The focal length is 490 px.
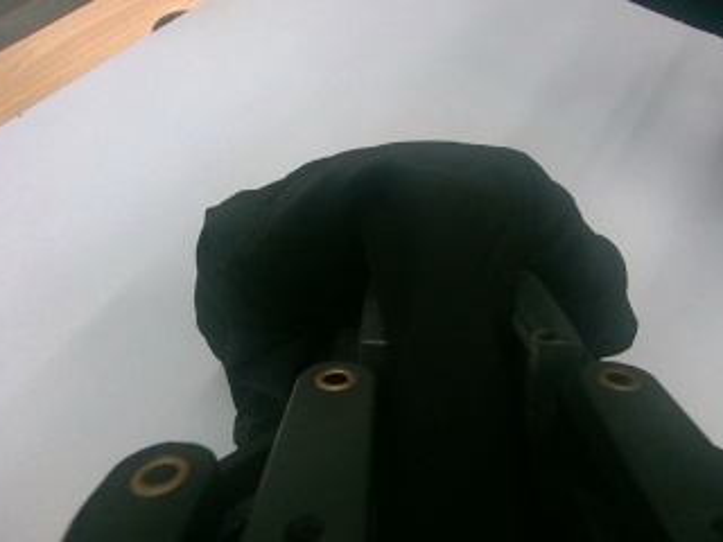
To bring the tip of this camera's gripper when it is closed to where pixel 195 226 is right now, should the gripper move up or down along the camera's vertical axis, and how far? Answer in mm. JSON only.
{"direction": "up", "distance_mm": 34}

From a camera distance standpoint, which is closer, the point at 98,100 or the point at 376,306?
the point at 376,306

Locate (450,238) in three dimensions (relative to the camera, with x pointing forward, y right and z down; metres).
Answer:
(0.088, 0.016, -0.006)

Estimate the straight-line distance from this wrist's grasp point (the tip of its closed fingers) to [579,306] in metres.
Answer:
0.033

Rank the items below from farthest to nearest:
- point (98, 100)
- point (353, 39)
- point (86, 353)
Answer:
point (353, 39), point (98, 100), point (86, 353)

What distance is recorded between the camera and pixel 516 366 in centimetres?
8.0

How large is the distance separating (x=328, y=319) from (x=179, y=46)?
34.2 cm

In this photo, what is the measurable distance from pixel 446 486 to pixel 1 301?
0.970ft

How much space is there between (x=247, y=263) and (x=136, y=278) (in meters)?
0.196

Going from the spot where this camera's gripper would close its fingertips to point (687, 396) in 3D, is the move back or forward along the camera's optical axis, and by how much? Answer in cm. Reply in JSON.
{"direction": "forward", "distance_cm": 13.2}

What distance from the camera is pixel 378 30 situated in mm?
389

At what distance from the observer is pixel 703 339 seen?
25.9 cm

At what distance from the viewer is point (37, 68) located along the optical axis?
15.48 inches

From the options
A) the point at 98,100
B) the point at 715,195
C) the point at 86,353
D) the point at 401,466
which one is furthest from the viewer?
the point at 98,100

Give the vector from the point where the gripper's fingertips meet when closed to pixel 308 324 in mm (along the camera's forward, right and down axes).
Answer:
(13, -33, 6)

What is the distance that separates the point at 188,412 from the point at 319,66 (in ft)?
0.847

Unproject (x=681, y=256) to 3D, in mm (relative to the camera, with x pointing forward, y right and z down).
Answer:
(285, 197, -9)

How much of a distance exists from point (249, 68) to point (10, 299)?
0.704 ft

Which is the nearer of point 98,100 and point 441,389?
point 441,389

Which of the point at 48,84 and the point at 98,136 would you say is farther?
the point at 48,84

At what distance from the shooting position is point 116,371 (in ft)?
0.853

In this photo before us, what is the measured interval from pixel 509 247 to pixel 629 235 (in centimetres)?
24.4

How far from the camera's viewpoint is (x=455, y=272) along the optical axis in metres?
0.086

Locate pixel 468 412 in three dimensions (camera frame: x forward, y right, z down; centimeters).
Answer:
(7.4, 1.6, 2.2)

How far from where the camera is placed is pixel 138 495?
57 mm

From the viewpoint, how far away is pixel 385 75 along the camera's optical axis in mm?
365

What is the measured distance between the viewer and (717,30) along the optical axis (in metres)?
0.395
